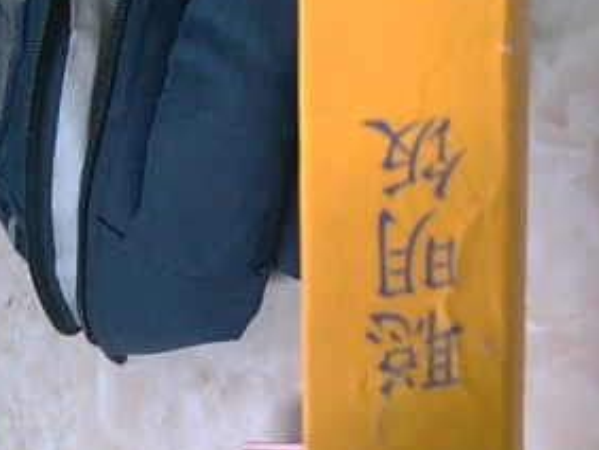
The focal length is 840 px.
The camera sees the spot at (x=313, y=143) at a depth of 0.055 m.
The direct distance between the spot at (x=313, y=143) and the spot at (x=120, y=378) works out to 0.458 m.
Between the spot at (x=120, y=378) and the spot at (x=166, y=164), the one more in the foreground is the spot at (x=166, y=164).
In camera coordinates, the spot at (x=353, y=444) has a depth of 0.054 m.
The distance between the lens and the spot at (x=217, y=75) is 0.231 m.
The camera depth at the spot at (x=134, y=96) is 0.252 m.
Along the camera's viewing axis, the spot at (x=364, y=79) is 0.055 m out.
